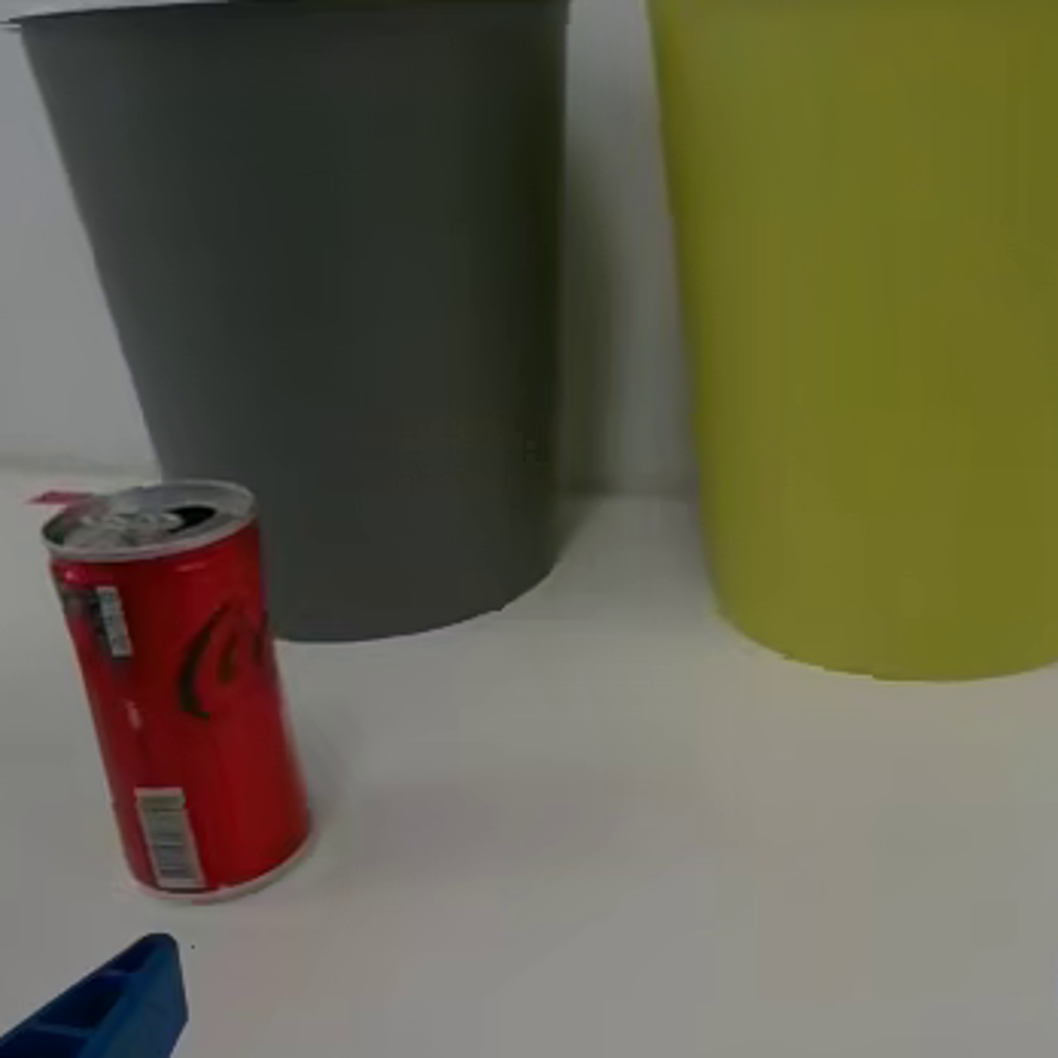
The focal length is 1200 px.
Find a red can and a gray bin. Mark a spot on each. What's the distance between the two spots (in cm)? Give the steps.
Red can: at (171, 630), depth ~ 28.7 cm
Gray bin: at (348, 266), depth ~ 40.2 cm
Difference across the image ~ 12.2 cm
Depth difference = 40.2 - 28.7 = 11.5 cm
Total distance = sqrt(difference across the image**2 + depth difference**2) = sqrt(12.2**2 + 11.5**2) = 16.8 cm
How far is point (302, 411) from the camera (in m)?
0.43
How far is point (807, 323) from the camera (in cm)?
37.6
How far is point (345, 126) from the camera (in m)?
0.38
